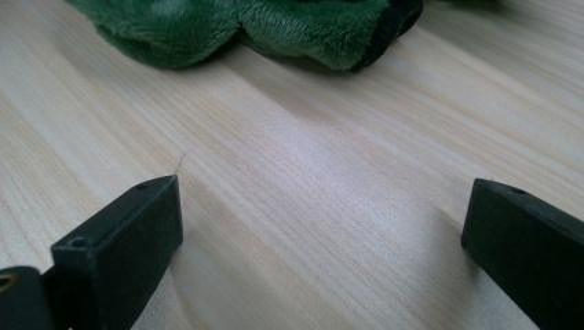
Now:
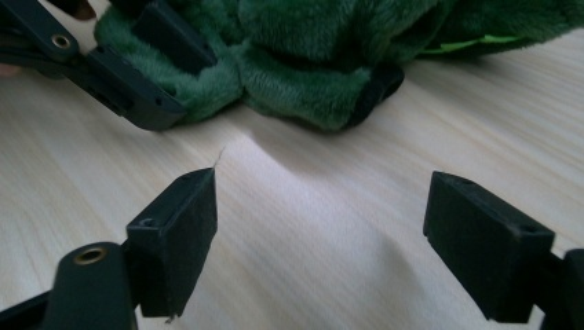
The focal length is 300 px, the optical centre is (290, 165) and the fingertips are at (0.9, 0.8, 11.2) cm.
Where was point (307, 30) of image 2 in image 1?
out of view
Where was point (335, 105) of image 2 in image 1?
[349, 38]
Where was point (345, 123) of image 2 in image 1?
[358, 60]
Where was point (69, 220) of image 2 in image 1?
[36, 174]
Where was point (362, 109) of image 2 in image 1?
[379, 43]
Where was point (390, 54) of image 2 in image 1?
out of view
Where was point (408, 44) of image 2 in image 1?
out of view
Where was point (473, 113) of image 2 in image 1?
[493, 54]
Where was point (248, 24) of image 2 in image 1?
out of view
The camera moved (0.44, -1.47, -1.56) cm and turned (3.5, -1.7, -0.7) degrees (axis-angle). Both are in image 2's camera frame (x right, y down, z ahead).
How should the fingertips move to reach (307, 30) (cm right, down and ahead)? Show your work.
Match in image 1: out of view, so can't triangulate
Estimated depth ≈ 11.7 cm
Right of the camera = (x − centre x) × depth / focal length = (307 − 290) × 11.7 / 300 = 0.7 cm
Down from the camera = (y − centre y) × depth / focal length = (30 − 165) × 11.7 / 300 = -5.3 cm
Offset = (right, down, depth) − fingertips = (0.7, -5.3, 11.7) − (0.9, 0.8, 11.2) = (-0.2, -6.1, 0.5) cm
Between the fingers? no
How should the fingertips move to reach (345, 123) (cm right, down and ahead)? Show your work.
Match in image 1: (358, 60)
Lens distortion: small
Without the rotation = (358, 60) rotated by (-3.5, 1.7, 0.7) degrees = (367, 80)
Shift in y = 80 − 123 = -43 px
Pixels from centre = 80 − 165 = -85 px
Depth = (focal length × move down − pixels from centre × move ahead) / shift = (300 × (-1.47) − (-85) × (-1.56)) / (-43) = (-441 − 132.6) / (-43) = -573.6 / (-43) = 13.3 cm
Right of the camera = (x − centre x) × depth / focal length = (345 − 290) × 13.3 / 300 = 2.4 cm
Down from the camera = (y − centre y) × depth / focal length = (123 − 165) × 13.3 / 300 = -1.9 cm
Offset = (right, down, depth) − fingertips = (2.4, -1.9, 13.3) − (0.9, 0.8, 11.2) = (1.5, -2.7, 2.1) cm
Between the fingers? no
